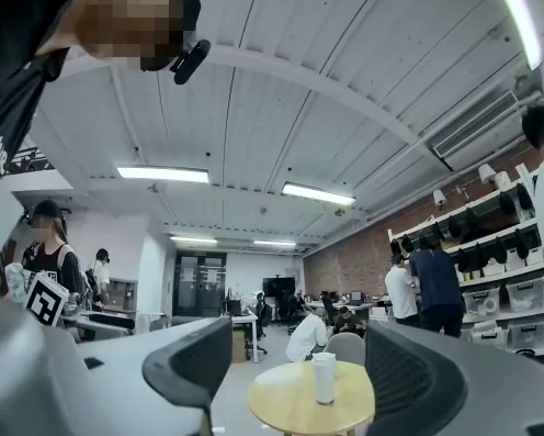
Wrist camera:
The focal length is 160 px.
farther from lens, the white bottle @ (325, 378) or the spot at (370, 140) = the spot at (370, 140)
larger camera distance the spot at (435, 308) or the spot at (239, 336) = the spot at (239, 336)
nearer item, the spot at (146, 212) vs the spot at (434, 182) = the spot at (434, 182)
the spot at (357, 286) distance to camera = 353 cm
